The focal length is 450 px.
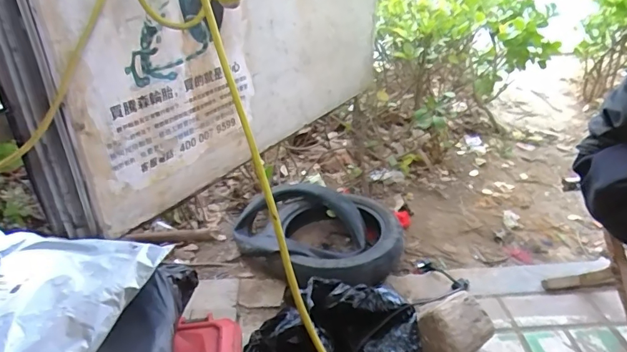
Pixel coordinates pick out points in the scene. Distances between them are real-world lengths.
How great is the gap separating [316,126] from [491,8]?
729 millimetres

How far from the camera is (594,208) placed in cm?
74.6

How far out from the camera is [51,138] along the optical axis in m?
0.590

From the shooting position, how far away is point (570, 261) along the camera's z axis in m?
1.144

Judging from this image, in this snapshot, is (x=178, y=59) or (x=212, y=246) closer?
(x=178, y=59)

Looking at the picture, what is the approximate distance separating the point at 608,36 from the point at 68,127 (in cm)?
188.5

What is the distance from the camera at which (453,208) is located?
4.437 feet

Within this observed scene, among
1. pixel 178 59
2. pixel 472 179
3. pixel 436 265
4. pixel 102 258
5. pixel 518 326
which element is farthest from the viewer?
pixel 472 179

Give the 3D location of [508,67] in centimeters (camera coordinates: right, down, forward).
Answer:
(56.9, -31.8, 131.2)

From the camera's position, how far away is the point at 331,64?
1.073 m

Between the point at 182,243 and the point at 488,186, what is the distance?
37.78 inches

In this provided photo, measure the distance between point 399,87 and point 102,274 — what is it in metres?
1.431

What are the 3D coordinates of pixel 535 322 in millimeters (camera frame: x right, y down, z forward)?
(471, 312, 955)

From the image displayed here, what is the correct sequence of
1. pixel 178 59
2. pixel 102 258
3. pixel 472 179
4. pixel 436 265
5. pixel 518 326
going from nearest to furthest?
pixel 102 258 < pixel 178 59 < pixel 518 326 < pixel 436 265 < pixel 472 179

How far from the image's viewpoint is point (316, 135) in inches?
66.68

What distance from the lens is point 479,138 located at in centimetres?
169.2

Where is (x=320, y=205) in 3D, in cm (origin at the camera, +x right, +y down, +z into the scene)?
(2.0, 8.2, 124.6)

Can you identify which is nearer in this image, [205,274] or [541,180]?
[205,274]

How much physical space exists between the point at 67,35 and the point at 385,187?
105.4 centimetres

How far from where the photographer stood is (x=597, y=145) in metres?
0.757

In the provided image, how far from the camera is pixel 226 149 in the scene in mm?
836

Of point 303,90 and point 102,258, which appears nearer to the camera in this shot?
point 102,258

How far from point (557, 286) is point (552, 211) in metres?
0.379
